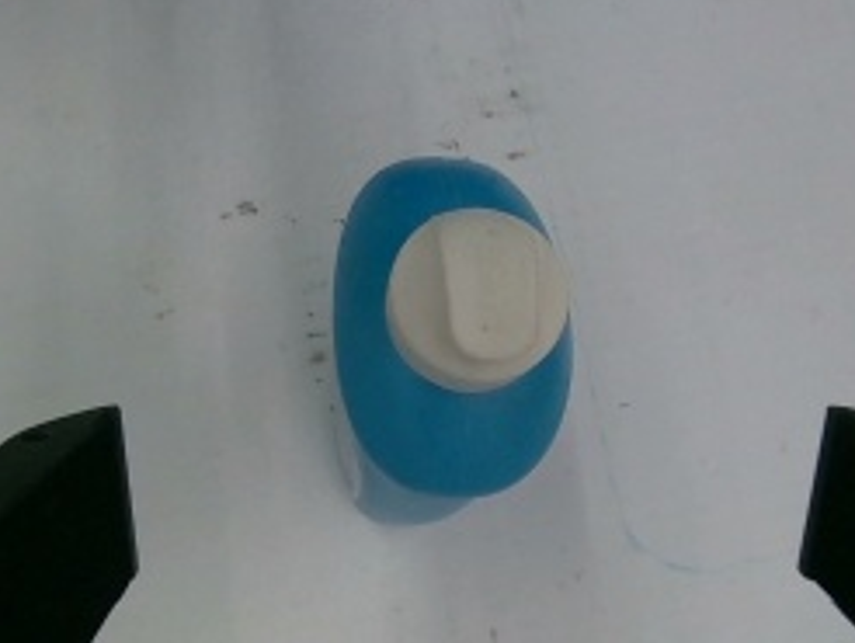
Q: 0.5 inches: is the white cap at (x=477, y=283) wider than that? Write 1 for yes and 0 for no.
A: 1
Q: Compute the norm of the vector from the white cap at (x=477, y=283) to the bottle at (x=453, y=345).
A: Approximately 0.4 inches.
